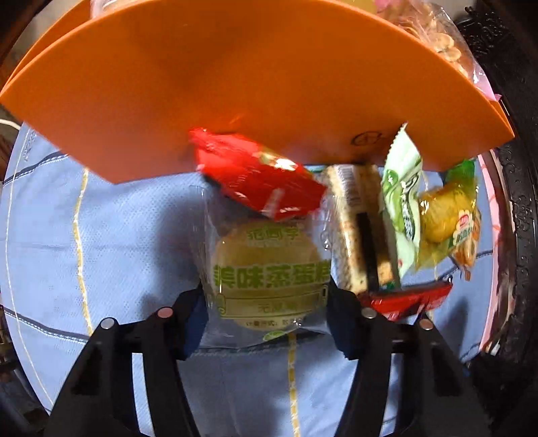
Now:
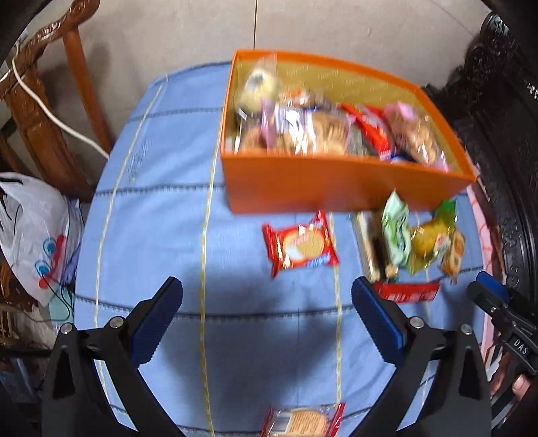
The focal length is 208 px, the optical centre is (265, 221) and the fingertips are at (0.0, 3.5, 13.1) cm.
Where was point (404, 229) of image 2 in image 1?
[411, 199]
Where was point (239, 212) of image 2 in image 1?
[124, 180]
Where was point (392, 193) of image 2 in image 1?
[401, 132]
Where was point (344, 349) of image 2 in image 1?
[303, 393]
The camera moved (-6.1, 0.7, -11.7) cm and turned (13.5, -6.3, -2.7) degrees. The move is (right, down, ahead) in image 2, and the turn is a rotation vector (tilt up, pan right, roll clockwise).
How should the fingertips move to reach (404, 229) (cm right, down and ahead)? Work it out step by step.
Match in image 1: (411, 199)
Lens distortion: too large to triangulate
Estimated depth: about 23.2 cm
Right of the camera: about 18.4 cm
Down from the camera: about 1.1 cm
From the fingertips = (right, down, depth) - fingertips = (18.4, 1.1, 23.2) - (0.0, 3.5, 13.1) = (18.4, -2.4, 10.1) cm
Between the fingers? no
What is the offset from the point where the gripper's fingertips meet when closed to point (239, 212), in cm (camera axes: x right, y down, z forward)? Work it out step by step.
Match in image 1: (124, 180)
Lens distortion: too large to triangulate
Estimated depth: about 24.8 cm
Right of the camera = (x - centre x) * depth / focal length = (239 - 265) * 24.8 / 208 = -3.1 cm
Down from the camera = (y - centre y) * depth / focal length = (212 - 221) * 24.8 / 208 = -1.1 cm
From the fingertips = (right, down, depth) - fingertips = (-3.1, -1.1, 24.8) - (0.0, 3.5, 13.1) = (-3.1, -4.6, 11.7) cm
Between the fingers? no
